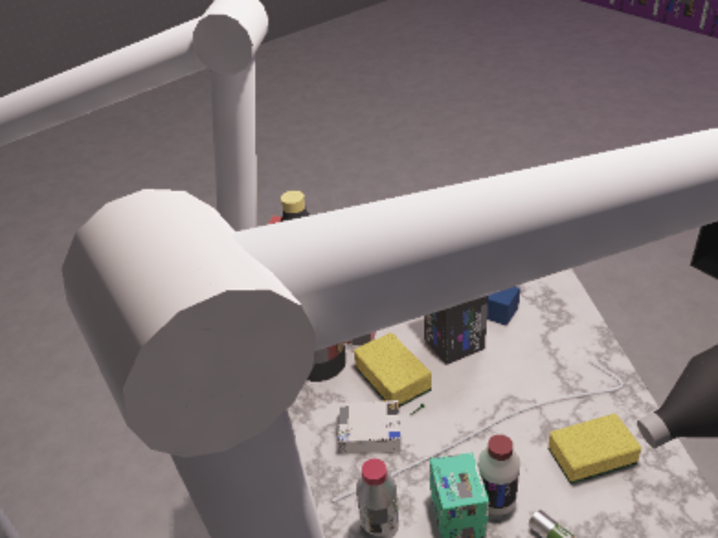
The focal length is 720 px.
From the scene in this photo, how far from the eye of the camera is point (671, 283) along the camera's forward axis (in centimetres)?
245.7

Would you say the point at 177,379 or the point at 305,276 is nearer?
the point at 177,379

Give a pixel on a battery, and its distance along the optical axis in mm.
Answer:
(551, 531), 853 mm

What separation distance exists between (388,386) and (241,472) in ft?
2.46

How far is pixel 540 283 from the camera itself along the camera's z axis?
1253 millimetres

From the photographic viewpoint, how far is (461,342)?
1.10 meters

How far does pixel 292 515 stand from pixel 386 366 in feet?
2.43

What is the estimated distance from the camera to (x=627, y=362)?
1092 mm

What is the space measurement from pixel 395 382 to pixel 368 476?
234 millimetres

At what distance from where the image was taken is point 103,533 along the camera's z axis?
1851mm

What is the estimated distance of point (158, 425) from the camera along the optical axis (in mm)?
241

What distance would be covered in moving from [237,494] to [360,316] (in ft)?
0.31

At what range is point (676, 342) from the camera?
2239 millimetres

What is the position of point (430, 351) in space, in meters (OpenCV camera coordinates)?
(0.114, 0.133, 1.143)

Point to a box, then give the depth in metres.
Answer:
[370,426], 0.995 metres

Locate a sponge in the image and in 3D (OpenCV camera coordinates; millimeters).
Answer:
(393, 369), at (52, 151, 1062)

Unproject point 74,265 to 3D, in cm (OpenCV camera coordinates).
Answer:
(-10.8, -0.1, 27.0)

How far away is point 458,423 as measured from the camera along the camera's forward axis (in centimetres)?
102.5
